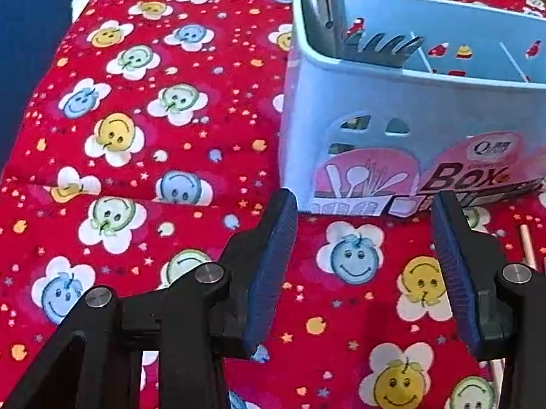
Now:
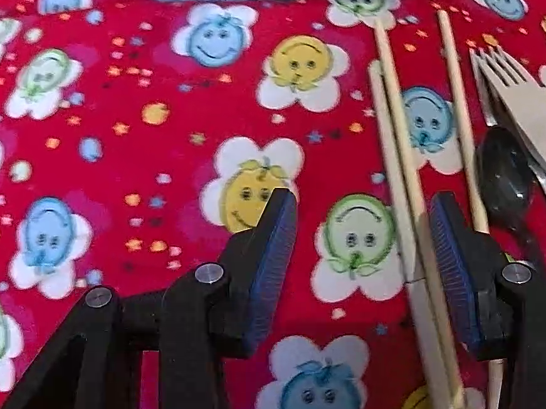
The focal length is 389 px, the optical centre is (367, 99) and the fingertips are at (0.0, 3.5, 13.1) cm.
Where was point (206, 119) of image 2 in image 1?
[358, 330]
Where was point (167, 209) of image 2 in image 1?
[332, 397]
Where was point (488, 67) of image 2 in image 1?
out of view
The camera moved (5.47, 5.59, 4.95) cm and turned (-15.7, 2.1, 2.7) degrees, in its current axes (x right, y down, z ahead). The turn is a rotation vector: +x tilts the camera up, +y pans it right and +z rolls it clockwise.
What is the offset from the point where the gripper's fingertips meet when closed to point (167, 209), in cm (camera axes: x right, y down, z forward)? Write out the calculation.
Same point in image 1: (332, 397)
Lens distortion: too large to triangulate
Depth: about 12.1 cm
Right of the camera: about -7.1 cm
Down from the camera: about 3.9 cm
From the fingertips = (right, down, depth) - fingertips = (-7.1, 3.9, 12.1) - (0.0, 3.5, 13.1) = (-7.1, 0.4, -1.0) cm
Between the fingers? no
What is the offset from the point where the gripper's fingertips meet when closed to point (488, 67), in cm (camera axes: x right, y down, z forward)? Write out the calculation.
Same point in image 1: out of view, so can't triangulate
Depth: about 17.3 cm
Right of the camera: about 5.6 cm
Down from the camera: about -1.5 cm
From the fingertips = (right, down, depth) - fingertips = (5.6, -1.5, 17.3) - (0.0, 3.5, 13.1) = (5.6, -5.0, 4.2) cm
Between the fingers? no
